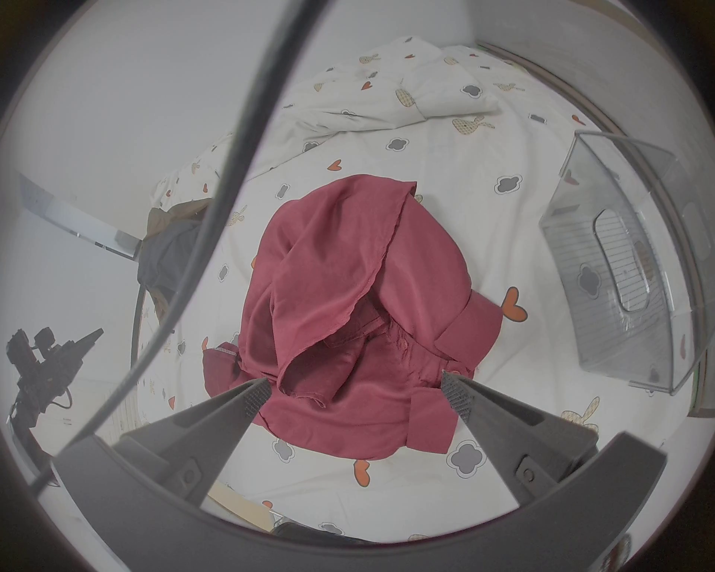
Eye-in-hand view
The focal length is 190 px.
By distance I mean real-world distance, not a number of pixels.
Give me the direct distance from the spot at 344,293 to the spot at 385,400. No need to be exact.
11 cm
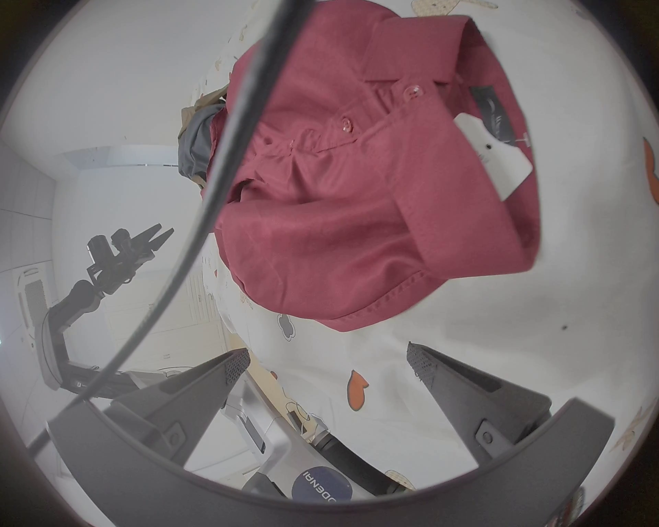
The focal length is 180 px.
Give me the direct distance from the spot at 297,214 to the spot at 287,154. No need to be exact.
10 cm
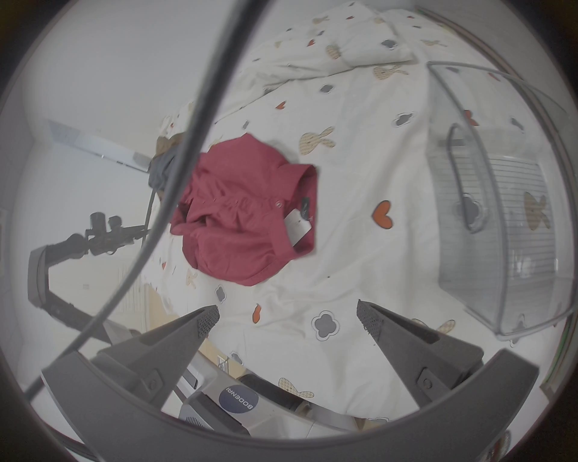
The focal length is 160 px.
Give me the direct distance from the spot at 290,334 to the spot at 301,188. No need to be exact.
27 cm
